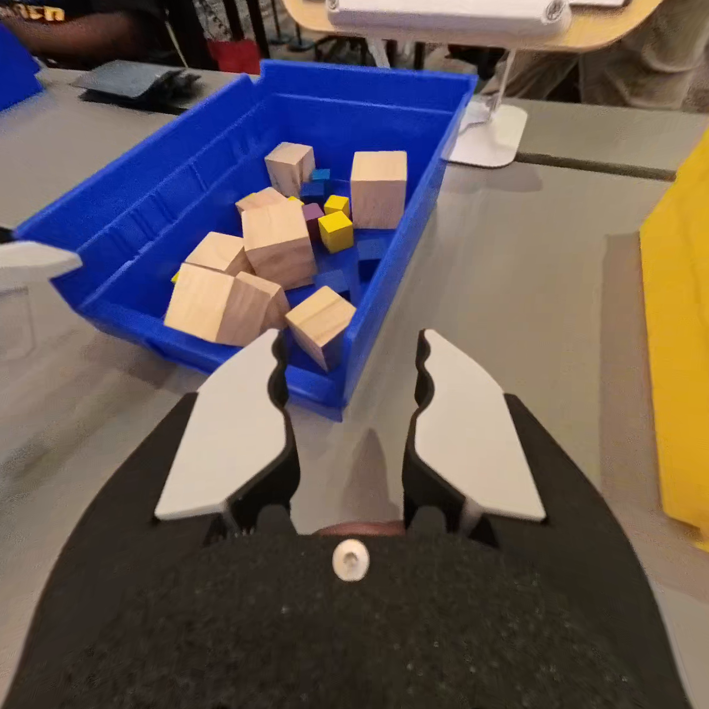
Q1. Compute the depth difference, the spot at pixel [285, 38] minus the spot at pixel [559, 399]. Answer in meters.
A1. 2.572

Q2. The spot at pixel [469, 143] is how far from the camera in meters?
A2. 0.383

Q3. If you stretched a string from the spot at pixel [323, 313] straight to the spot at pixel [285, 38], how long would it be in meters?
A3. 3.940

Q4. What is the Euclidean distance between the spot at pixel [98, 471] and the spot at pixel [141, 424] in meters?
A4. 0.036

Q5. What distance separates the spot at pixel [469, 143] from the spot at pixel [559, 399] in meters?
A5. 0.351

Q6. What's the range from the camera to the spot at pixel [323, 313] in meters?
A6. 0.207

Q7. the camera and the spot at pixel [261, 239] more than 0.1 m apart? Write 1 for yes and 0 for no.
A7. 1

